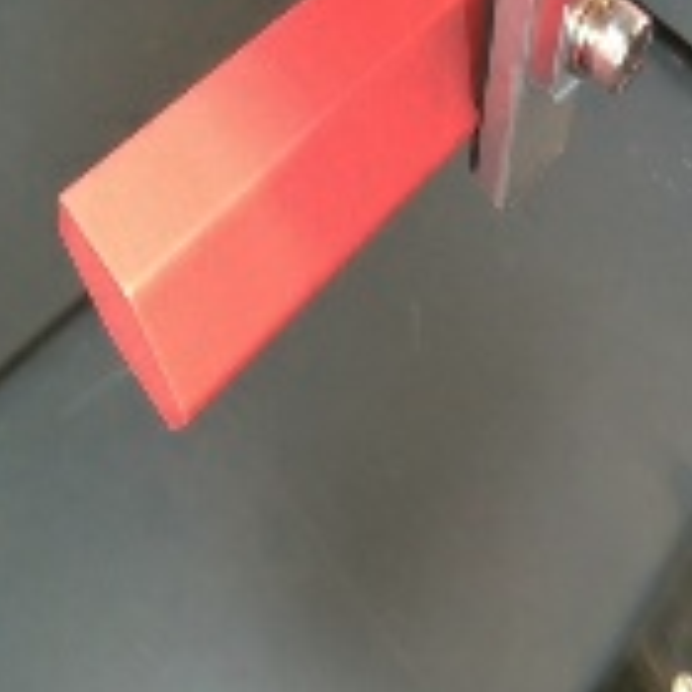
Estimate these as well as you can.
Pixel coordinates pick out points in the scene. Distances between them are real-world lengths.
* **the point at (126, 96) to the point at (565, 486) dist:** 203 mm
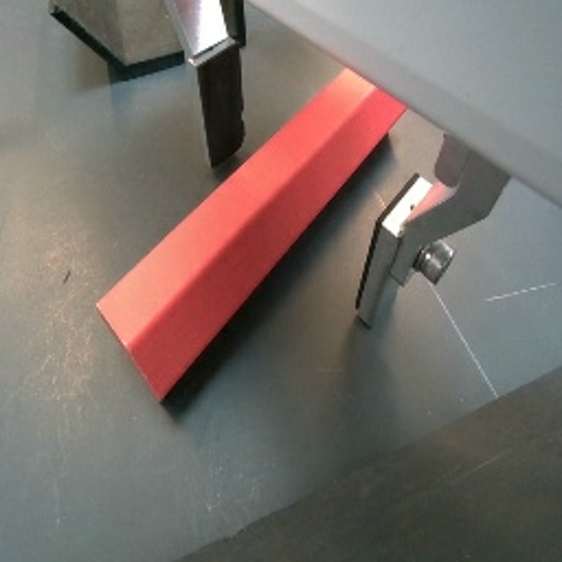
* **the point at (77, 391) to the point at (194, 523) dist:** 55 mm
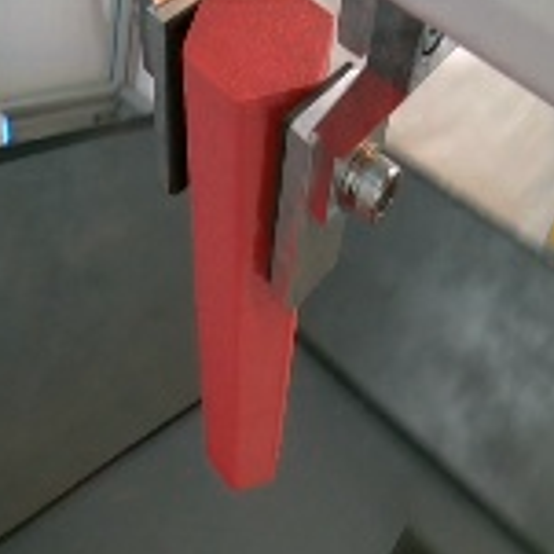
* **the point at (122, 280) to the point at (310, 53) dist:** 415 mm
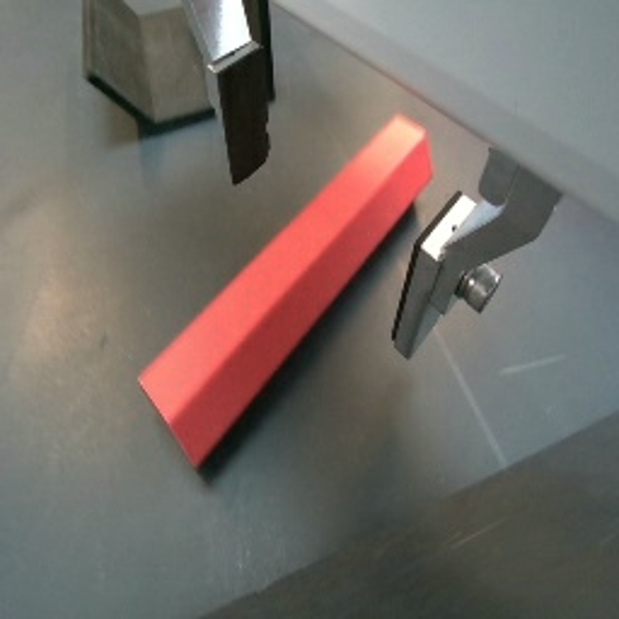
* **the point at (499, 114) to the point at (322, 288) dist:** 92 mm
